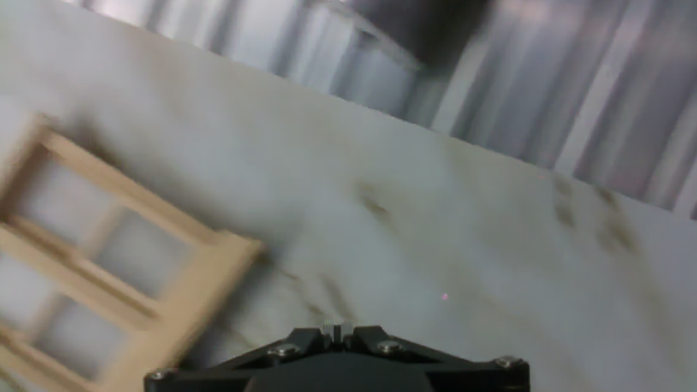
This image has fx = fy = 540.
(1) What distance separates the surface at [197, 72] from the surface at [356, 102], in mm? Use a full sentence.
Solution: The surface at [197, 72] and the surface at [356, 102] are 93 mm apart.
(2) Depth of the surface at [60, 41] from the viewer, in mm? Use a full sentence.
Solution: Measured from the camera, the surface at [60, 41] is 307 mm away.
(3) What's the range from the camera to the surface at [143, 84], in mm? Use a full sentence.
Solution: From where the picture was taken, the surface at [143, 84] is about 311 mm away.
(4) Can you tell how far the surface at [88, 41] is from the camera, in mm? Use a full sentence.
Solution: The distance from the camera to the surface at [88, 41] is 307 mm.
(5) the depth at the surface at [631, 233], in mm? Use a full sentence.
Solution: From where the picture was taken, the surface at [631, 233] is about 330 mm away.
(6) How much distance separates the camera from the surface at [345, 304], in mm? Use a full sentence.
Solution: The surface at [345, 304] appears at a camera distance of 332 mm.
